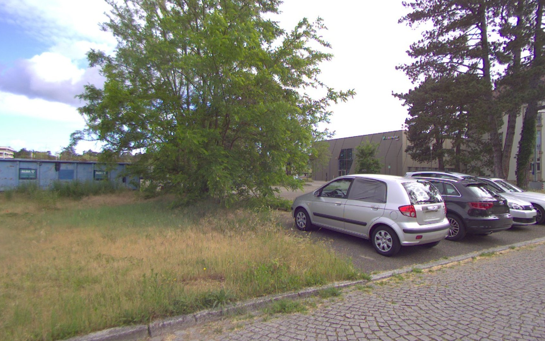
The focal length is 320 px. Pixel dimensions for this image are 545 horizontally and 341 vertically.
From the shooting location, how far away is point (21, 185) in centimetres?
1363

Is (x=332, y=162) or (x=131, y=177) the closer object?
(x=131, y=177)

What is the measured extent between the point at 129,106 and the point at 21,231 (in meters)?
3.80

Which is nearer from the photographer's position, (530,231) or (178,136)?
(178,136)

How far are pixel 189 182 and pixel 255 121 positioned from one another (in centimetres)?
392

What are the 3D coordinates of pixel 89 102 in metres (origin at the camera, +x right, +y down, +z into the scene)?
(-7.53, -2.70, 12.81)

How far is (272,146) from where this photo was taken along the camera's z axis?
897cm

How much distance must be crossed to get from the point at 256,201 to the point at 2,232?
20.8 feet

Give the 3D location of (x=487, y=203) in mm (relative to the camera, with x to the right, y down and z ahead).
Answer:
(4961, 733, 7411)

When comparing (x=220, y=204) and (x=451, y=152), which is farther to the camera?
(x=451, y=152)

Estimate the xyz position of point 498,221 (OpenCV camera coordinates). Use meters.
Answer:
(5.51, 1.19, 7.86)

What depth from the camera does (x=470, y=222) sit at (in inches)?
289

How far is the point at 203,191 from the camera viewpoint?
9528 mm

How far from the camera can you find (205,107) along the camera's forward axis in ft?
32.4

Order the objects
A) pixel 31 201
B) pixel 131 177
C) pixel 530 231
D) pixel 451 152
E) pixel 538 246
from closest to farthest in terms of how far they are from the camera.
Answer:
1. pixel 538 246
2. pixel 530 231
3. pixel 31 201
4. pixel 131 177
5. pixel 451 152

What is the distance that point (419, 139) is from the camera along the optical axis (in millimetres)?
49412

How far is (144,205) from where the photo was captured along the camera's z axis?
9.62 metres

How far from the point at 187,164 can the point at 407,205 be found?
10002 mm

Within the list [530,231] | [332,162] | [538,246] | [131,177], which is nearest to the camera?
[538,246]

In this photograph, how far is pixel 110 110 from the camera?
8381mm

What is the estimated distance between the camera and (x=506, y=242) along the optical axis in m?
7.51

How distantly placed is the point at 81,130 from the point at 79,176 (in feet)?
15.4

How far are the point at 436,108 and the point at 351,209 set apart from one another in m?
24.0
